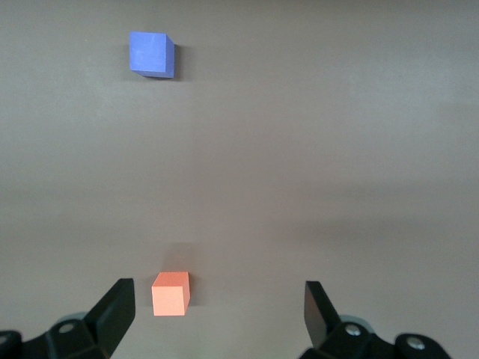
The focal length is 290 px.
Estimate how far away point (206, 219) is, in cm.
58.3
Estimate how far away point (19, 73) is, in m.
0.529
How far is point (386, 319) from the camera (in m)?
0.627
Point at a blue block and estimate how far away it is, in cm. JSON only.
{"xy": [152, 48], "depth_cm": 46.9}
